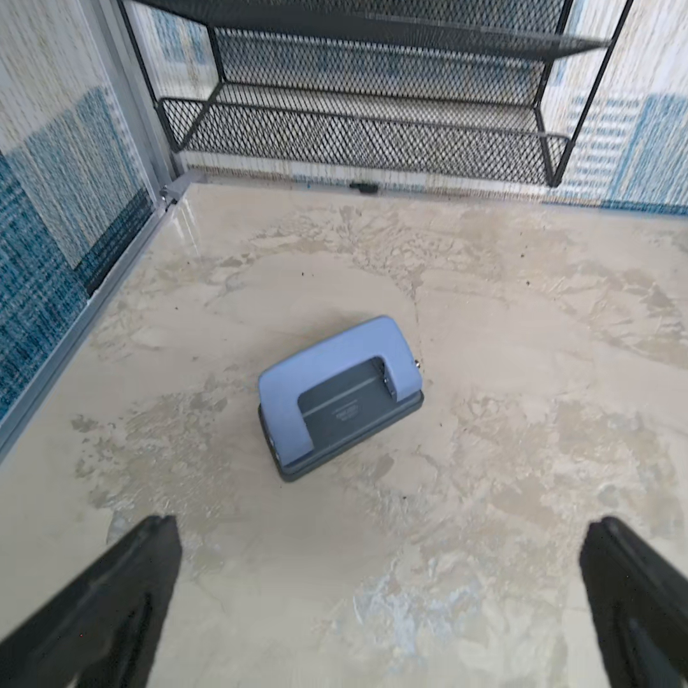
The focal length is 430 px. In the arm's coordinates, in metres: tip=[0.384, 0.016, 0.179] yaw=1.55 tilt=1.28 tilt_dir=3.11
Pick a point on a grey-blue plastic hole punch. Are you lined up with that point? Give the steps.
Grey-blue plastic hole punch: at (338, 396)
Spot straight below the gripper: (375, 661)
Gap right in the picture ≈ -0.026 m
Gap up in the picture ≈ 0.127 m
Picture right, in the arm's axes = (cos(yaw), sin(yaw)) = (cos(1.55), sin(1.55)) = (0.021, 1.000)
Picture up, in the arm's axes = (-sin(yaw), cos(yaw)) = (-1.000, 0.021)
Move = gap right × picture right + gap up × picture up = -0.026 × (0.021, 1.000) + 0.127 × (-1.000, 0.021) = (-0.128, -0.023) m
Target = tip + move = (0.384, 0.016) + (-0.128, -0.023) = (0.256, -0.007) m
Distance to move = √((-0.128)² + (-0.023)²) = 0.130 m
Lined up (within 0.02 m)? 0.130 ≥ 0.02, so no
